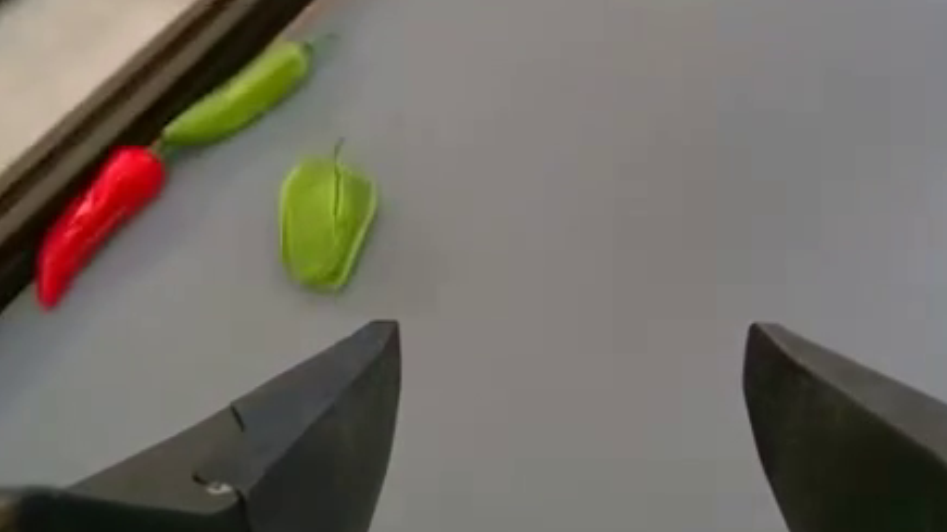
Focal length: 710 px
The distance between the lens and the green vegetable at column 326, row 209 is 21 centimetres.
The red chili lies roughly 17 centimetres from the fingertips.
Taken left-right from the claw, the green vegetable at column 326, row 209 is located 7 centimetres left.
